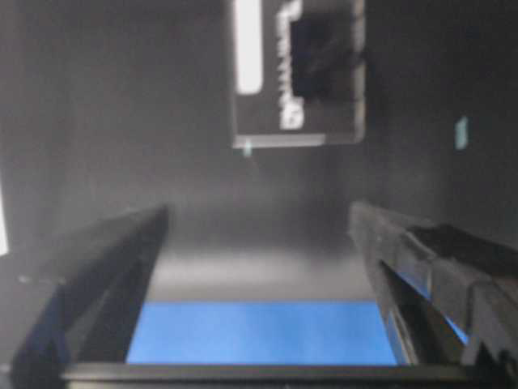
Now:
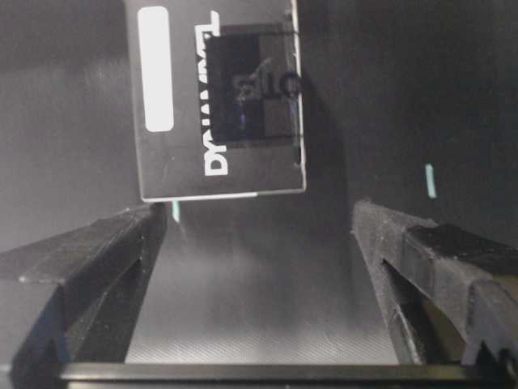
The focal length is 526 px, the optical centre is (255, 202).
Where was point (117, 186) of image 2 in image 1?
[203, 125]
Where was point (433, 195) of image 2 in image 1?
[460, 147]
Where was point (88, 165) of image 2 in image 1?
[180, 106]
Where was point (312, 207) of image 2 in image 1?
[361, 151]
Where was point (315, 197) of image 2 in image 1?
[363, 143]
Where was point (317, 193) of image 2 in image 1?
[366, 139]
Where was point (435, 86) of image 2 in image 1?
[474, 54]
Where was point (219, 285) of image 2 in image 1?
[281, 209]
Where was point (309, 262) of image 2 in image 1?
[354, 196]
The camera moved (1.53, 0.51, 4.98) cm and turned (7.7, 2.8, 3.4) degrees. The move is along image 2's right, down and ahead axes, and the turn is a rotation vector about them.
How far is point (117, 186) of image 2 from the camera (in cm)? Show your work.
Same point in image 1: (203, 125)
Lens distortion: small
Without the rotation = (203, 125) rotated by (-7.7, -2.8, -3.4) degrees = (175, 200)
Parallax in x = 175 - 117 = 58 px
Pixels from centre = 175 - 255 = -80 px
Depth = (focal length * move right - pixels from centre * move ahead) / parallax = (526 * 1.53 - (-80) * 4.98) / 58 = (804.78 - (-398.4)) / 58 = 1203.18 / 58 = 20.7 cm
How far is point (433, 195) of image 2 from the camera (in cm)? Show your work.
Same point in image 1: (460, 147)
Lens distortion: small
Without the rotation = (460, 147) rotated by (-7.7, -2.8, -3.4) degrees = (428, 207)
Parallax in y = 207 - 195 = 12 px
Pixels from centre = 207 - 202 = 5 px
Depth = (focal length * move down - pixels from centre * move ahead) / parallax = (526 * 0.51 - 5 * 4.98) / 12 = (268.26 - 24.9) / 12 = 243.36 / 12 = 20.3 cm
